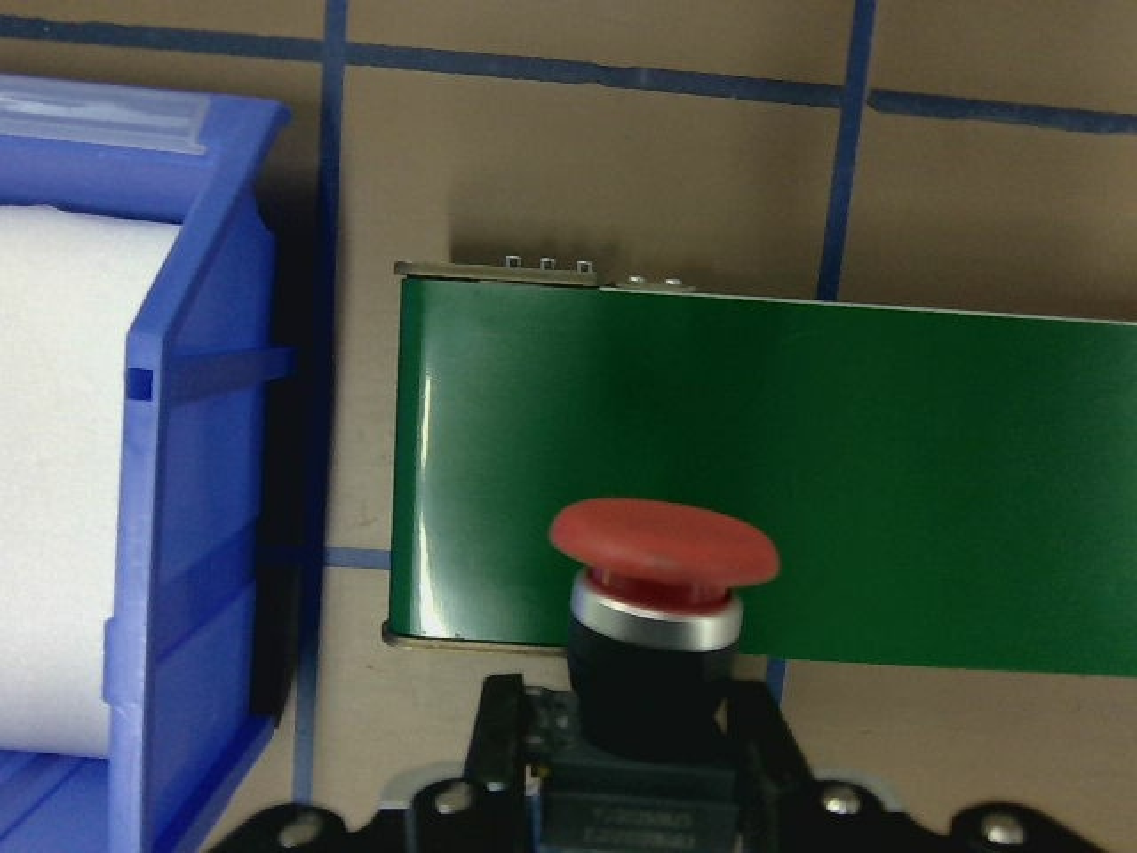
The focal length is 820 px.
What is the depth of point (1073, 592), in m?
0.330
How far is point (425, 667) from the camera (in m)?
0.414
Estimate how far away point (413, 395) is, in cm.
31.3
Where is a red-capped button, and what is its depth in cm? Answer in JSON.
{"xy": [665, 555], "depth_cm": 16.2}
